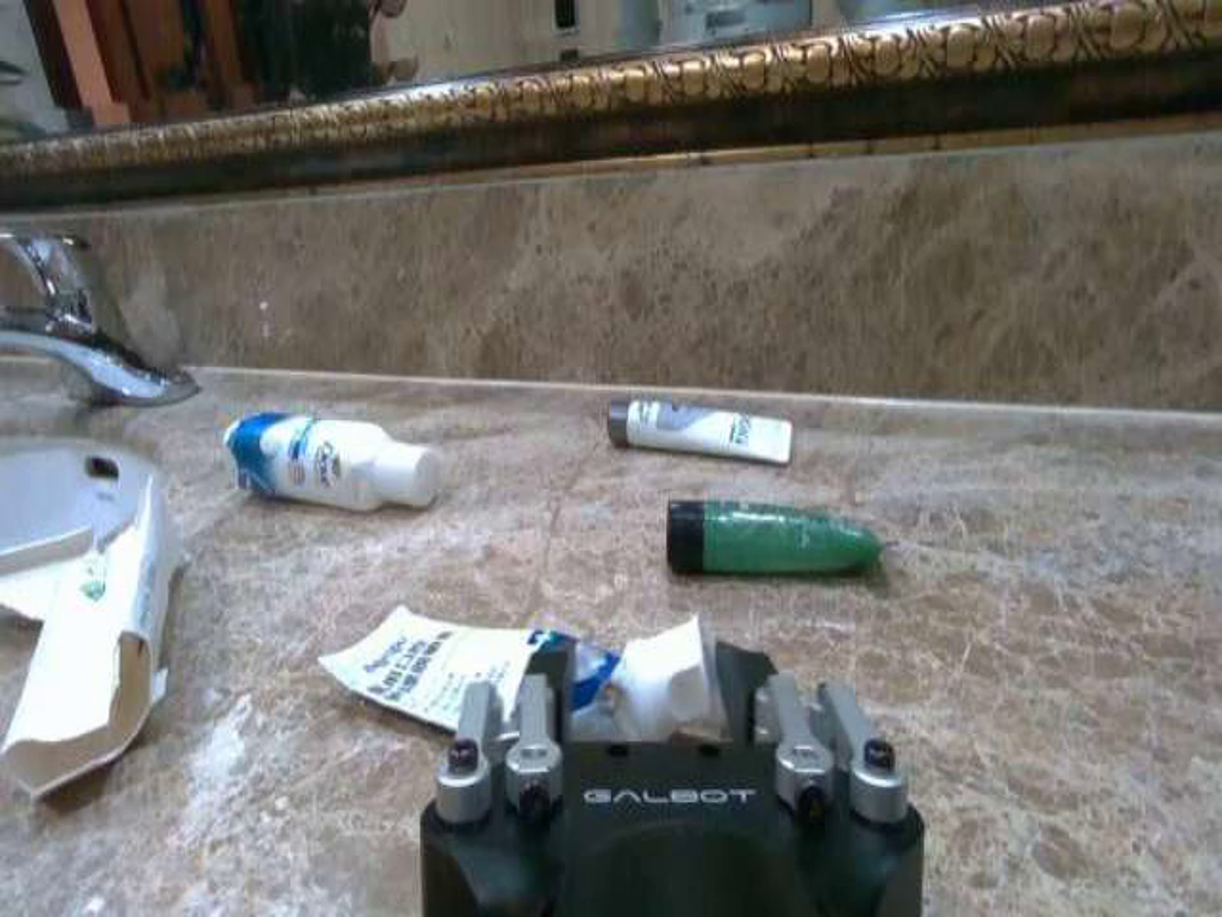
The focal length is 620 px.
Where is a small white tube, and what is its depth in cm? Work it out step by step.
Location: (699, 430)
Opposite edges: (607, 418), (791, 440)
Size in the image = √((791 − 607)² + (440 − 418)²) = 185 px
Physical size ≈ 11.5 cm
Depth = focal length × physical size / size in the image = 620 × 11.5 / 185 = 38.5 cm
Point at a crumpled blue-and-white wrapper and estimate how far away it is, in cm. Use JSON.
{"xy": [443, 665], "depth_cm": 25.6}
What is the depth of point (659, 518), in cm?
33.3
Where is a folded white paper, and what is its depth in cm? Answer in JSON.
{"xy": [86, 612], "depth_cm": 27.2}
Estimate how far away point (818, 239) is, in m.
0.408
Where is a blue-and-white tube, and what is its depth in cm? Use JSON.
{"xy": [323, 465], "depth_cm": 36.6}
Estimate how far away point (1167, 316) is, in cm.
34.8
